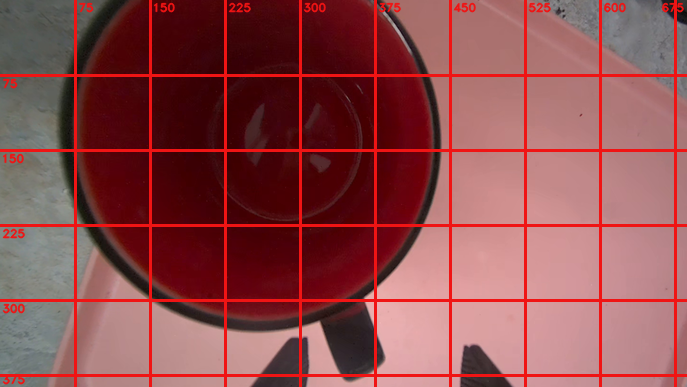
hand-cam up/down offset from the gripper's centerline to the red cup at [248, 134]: Up by 33 millimeters
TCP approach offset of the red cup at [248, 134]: 84 millimeters
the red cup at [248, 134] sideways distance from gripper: Left by 63 millimeters
